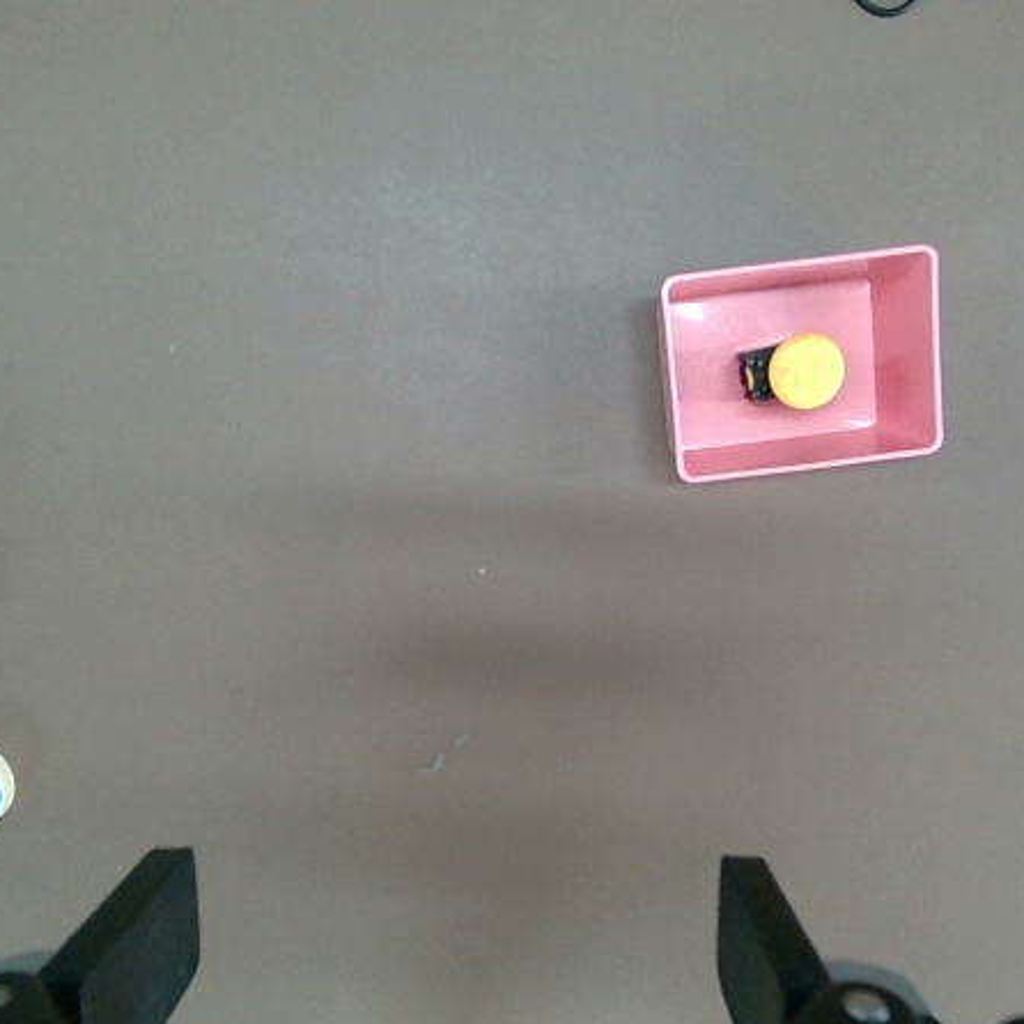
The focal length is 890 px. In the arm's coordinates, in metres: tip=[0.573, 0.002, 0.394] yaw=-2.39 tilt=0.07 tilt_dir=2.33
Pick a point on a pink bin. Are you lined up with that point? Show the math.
Pink bin: pixel (795, 460)
Spot straight below the gripper: (500, 535)
Gap right in the image ≈ 0.165 m
Gap up in the image ≈ 0.048 m
Image right, in the arm's axes = (cos(yaw), sin(yaw)) = (cos(-2.39), sin(-2.39)) = (-0.731, -0.683)
Image up, in the arm's axes = (-sin(yaw), cos(yaw)) = (0.683, -0.731)
Move = gap right × image right + gap up × image up = 0.165 × (-0.731, -0.683) + 0.048 × (0.683, -0.731) = (-0.088, -0.148) m
Goal = tip + move = (0.573, 0.002) + (-0.088, -0.148) = (0.485, -0.146) m
Length of the move = √((-0.088)² + (-0.148)²) = 0.172 m
Lined up (within 0.02 m)? 0.172 ≥ 0.02, so no
